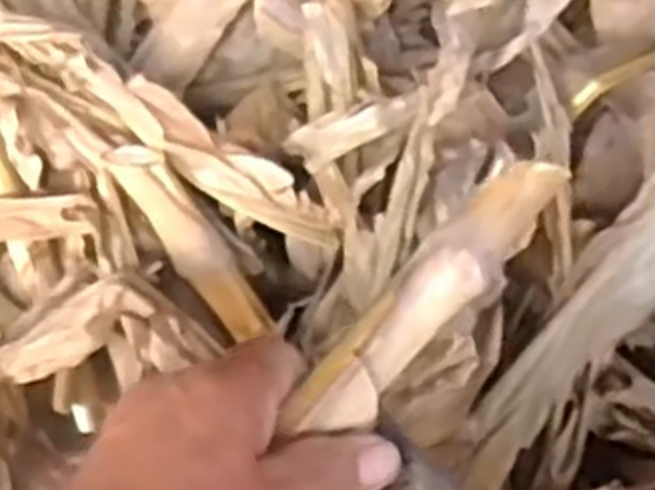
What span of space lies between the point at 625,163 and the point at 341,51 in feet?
0.625

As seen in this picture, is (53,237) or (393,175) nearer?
(393,175)

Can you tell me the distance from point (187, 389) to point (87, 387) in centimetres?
41.9

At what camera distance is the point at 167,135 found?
69.4 centimetres

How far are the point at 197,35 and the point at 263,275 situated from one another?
0.159 metres

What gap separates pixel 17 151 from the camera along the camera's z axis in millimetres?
753

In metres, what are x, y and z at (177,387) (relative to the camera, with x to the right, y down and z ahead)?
(-0.049, 0.046, 0.375)

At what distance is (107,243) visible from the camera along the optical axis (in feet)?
2.325

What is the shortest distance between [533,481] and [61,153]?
368mm

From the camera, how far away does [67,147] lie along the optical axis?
755 mm

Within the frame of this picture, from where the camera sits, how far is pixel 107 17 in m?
0.781

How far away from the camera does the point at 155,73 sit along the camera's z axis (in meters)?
0.769

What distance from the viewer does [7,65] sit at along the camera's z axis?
2.486 feet

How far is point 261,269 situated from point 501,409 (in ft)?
0.562

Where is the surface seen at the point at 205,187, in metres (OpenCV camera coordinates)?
(-0.074, -0.035, 0.709)

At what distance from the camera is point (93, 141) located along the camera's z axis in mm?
746

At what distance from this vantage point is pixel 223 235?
721 millimetres

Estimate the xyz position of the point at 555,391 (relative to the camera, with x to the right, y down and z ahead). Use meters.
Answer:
(0.138, 0.089, 0.721)

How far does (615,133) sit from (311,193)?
0.195m
